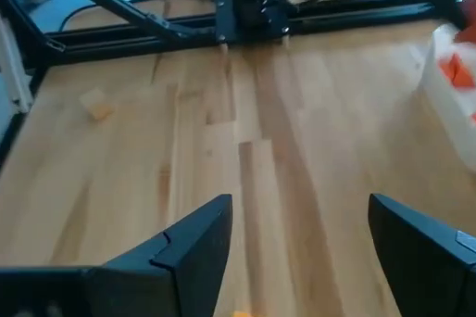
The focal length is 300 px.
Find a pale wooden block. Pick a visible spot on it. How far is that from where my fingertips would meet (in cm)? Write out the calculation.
Where the fingertips would meet: pixel (304, 206), depth ≈ 10.9 cm
Pale wooden block: pixel (93, 99), depth ≈ 42.8 cm
Forward = object depth - fingertip depth = 42.8 - 10.9 = 31.9 cm
Right of the fingertips ≈ -27.0 cm
Down from the fingertips ≈ -9.8 cm
Distance = √(forward² + right² + down²) = √(31.9² + (-27.0)² + (-9.8)²) = 42.9 cm
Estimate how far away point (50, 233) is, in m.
0.342
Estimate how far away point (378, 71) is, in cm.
48.0
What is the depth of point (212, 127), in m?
0.425
